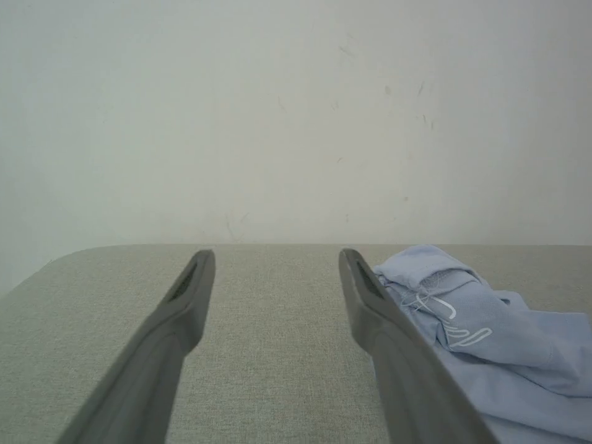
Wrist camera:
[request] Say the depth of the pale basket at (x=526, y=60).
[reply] pale basket not visible
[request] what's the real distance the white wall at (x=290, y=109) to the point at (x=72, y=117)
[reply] approx. 427 mm
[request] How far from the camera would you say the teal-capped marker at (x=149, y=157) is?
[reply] not in view
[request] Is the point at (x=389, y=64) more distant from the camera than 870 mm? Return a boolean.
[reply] false
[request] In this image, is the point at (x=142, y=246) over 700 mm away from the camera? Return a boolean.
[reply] false
